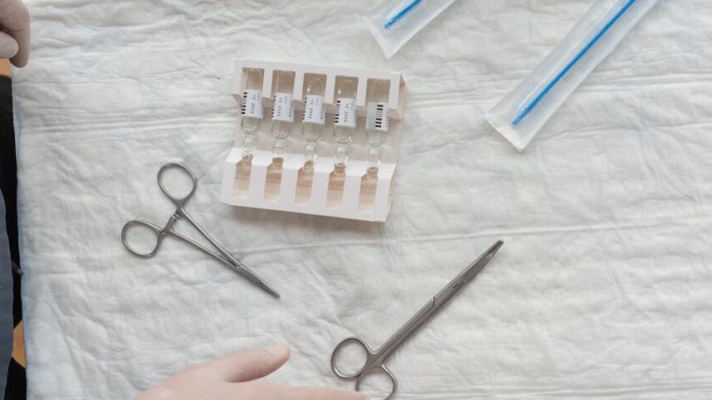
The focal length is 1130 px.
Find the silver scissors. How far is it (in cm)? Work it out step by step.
Location: (406, 329)
Edges: (344, 379), (502, 243)
Size in pixels = sqrt((502 - 344)**2 + (379 - 243)**2) = 208 px
Physical size ~ 15.6 cm
Distance = focal length * physical size / size in pixels = 1130 * 15.6 / 208 = 84.8 cm
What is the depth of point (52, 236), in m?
0.90
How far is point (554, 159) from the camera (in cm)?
85.7
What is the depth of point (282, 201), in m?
0.86
